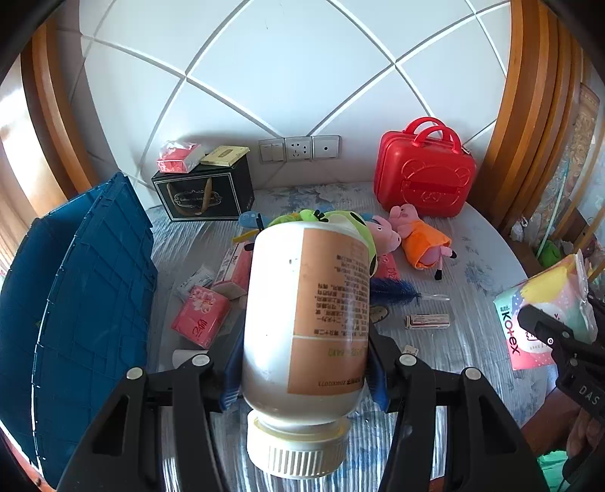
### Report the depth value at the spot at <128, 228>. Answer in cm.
The spot at <128, 228> sits about 37.2 centimetres away.

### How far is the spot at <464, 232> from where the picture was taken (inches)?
It's roughly 24.4 inches from the lens.

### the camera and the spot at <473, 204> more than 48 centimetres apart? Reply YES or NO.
YES

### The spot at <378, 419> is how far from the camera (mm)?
That's 336 millimetres.

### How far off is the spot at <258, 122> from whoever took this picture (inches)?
Estimated at 23.8 inches.

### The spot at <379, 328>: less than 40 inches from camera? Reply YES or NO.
YES

